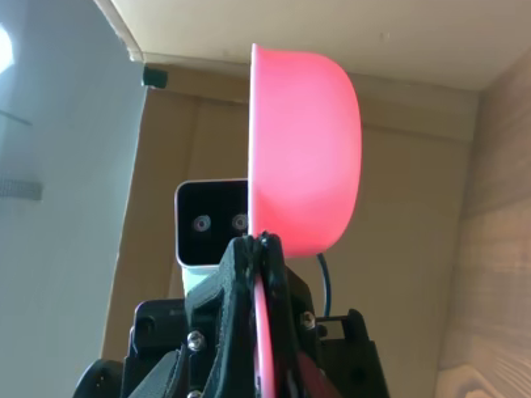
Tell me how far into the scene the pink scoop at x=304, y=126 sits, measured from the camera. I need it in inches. 5.0 in
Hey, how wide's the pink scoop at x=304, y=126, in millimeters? 34 mm
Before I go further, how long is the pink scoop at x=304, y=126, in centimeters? 6.5 cm
